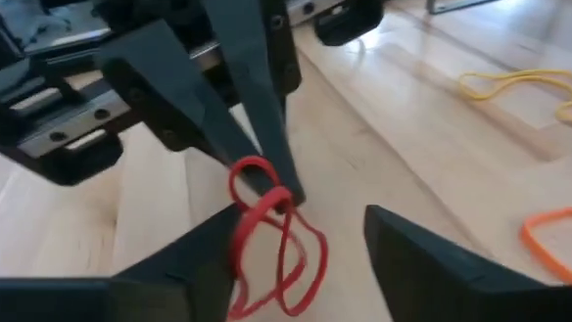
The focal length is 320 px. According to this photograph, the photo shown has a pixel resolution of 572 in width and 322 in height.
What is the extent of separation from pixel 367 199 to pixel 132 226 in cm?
14.2

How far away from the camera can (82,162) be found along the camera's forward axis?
15.4cm

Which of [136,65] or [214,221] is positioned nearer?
[214,221]

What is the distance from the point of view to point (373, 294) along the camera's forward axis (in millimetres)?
144

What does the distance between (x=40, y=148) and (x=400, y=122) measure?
21.6cm

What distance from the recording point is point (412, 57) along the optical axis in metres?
0.313

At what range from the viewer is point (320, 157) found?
219 mm

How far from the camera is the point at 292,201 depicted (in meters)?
0.093

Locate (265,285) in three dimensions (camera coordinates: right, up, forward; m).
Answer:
(-0.010, -0.060, 0.153)

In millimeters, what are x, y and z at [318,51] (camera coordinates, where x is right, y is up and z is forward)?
(36, 120, 349)

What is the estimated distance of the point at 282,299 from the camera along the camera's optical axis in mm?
143

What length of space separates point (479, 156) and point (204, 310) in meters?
0.197

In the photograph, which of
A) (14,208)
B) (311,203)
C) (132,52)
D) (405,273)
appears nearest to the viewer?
(405,273)

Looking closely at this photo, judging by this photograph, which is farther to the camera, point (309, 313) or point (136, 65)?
point (309, 313)

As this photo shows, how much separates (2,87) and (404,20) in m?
0.400

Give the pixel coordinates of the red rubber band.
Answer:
(267, 240)

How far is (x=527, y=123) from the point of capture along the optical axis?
218 mm

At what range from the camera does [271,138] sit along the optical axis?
0.326 feet
